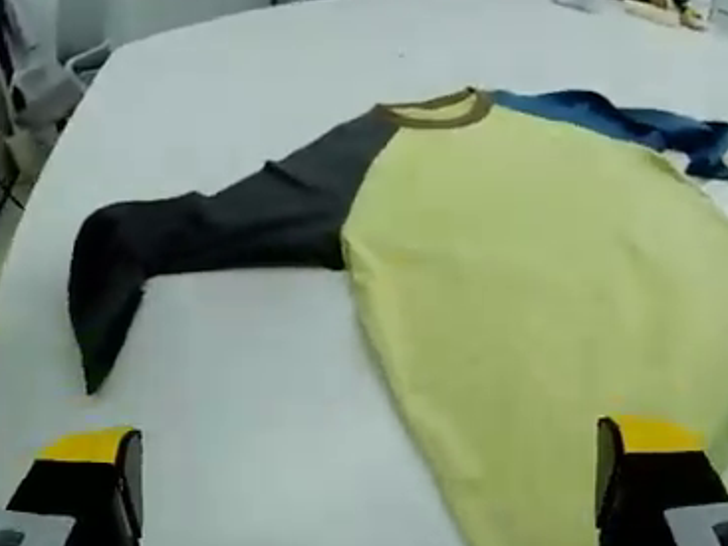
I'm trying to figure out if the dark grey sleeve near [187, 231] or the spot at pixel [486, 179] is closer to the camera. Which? the dark grey sleeve near [187, 231]
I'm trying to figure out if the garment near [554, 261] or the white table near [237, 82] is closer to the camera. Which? the garment
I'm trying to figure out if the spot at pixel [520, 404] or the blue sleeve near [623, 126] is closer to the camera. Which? the spot at pixel [520, 404]
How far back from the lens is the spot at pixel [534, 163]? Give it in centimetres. 34.1 cm
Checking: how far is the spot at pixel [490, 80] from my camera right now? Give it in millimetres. 481 mm
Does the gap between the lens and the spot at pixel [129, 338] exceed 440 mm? no
